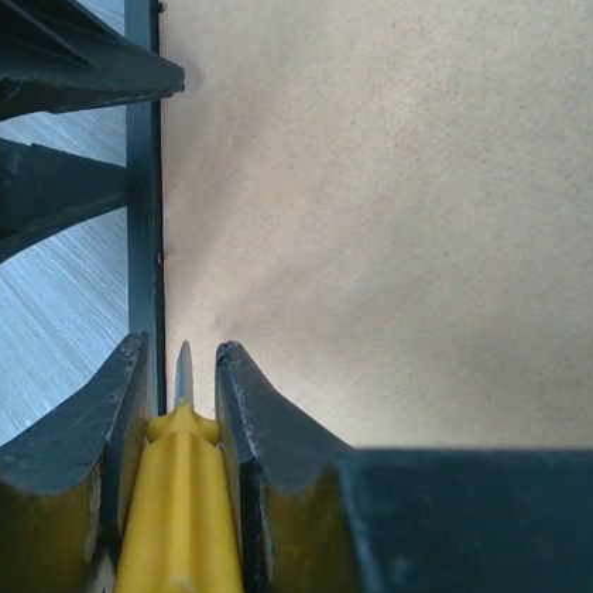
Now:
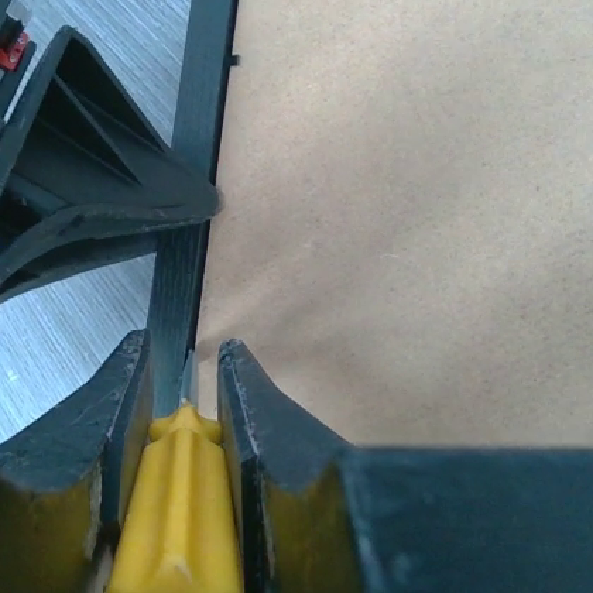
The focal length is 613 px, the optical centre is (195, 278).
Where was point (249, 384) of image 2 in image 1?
on the gripper
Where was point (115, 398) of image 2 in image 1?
on the gripper
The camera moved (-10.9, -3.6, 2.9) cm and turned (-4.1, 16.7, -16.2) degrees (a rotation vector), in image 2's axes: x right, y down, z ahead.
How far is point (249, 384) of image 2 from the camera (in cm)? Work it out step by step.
In image 1: it moves with the camera, so can't triangulate
Depth ~ 10.6 cm
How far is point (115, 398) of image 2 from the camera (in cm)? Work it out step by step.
In image 1: it moves with the camera, so can't triangulate
Depth ~ 10.0 cm
